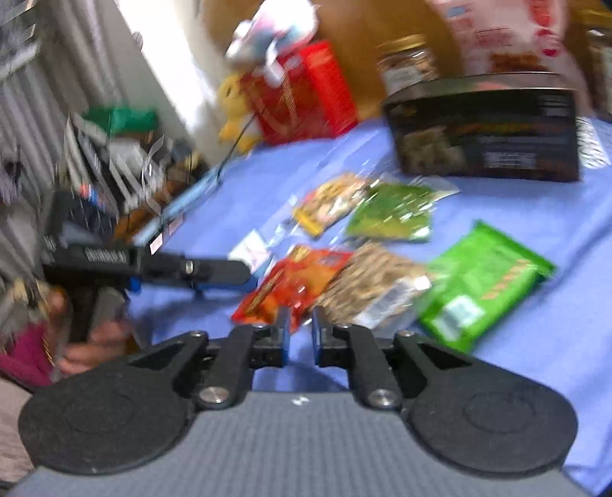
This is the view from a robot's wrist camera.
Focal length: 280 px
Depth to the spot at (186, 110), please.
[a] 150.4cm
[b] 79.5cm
[b] 79.5cm
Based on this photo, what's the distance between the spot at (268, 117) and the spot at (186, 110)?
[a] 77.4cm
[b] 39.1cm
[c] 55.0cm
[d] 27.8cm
[b] 39.1cm
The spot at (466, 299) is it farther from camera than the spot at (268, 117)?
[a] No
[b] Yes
[a] No
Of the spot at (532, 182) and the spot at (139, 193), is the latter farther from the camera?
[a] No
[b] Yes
[b] Yes
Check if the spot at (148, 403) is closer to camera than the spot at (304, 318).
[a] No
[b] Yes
[b] Yes
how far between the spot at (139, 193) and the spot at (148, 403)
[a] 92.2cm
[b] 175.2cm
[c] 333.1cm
[a] 92.2cm
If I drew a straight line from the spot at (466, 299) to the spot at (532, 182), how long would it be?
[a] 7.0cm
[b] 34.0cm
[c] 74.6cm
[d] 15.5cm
[d] 15.5cm
